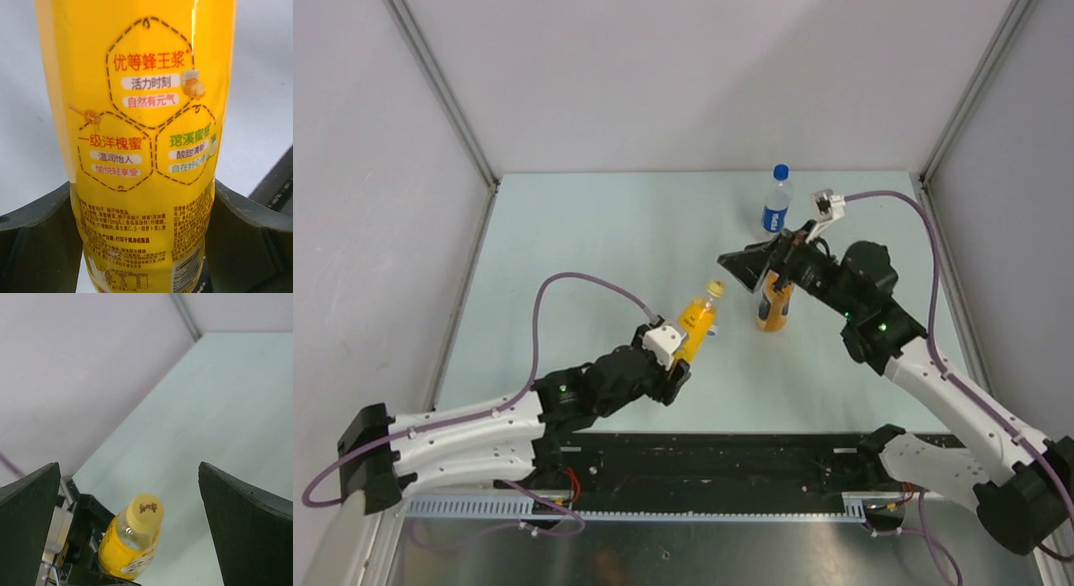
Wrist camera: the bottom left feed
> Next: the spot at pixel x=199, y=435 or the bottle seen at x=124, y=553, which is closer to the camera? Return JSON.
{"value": "bottle seen at x=124, y=553"}
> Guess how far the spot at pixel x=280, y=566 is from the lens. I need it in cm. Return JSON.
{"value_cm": 7.2}
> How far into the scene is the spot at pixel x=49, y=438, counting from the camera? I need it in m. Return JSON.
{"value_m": 0.773}
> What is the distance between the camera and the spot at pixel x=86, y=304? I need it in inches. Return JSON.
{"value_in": 27.1}
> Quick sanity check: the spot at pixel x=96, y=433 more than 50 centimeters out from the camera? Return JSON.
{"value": true}
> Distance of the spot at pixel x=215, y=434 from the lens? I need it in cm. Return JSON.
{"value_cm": 56.9}
